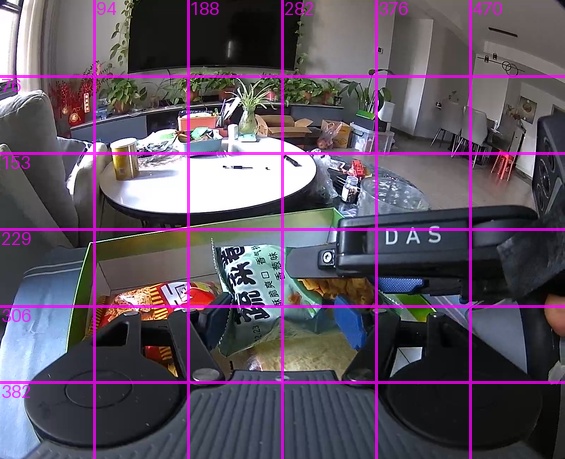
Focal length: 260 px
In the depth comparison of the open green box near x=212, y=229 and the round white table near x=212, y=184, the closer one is the open green box.
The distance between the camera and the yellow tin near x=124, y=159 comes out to 67.3 cm.
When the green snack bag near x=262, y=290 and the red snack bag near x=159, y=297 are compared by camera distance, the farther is the red snack bag.
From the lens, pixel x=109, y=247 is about 21.9 cm away.
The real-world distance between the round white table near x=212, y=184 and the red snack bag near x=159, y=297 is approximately 55.5 cm.
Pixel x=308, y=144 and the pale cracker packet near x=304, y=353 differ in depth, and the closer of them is the pale cracker packet near x=304, y=353.
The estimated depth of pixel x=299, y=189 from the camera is 71.8 cm.
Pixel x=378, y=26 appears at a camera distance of 234.6 cm.
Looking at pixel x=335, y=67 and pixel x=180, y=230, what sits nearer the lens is pixel x=180, y=230.
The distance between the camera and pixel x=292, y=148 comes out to 104.3 cm.
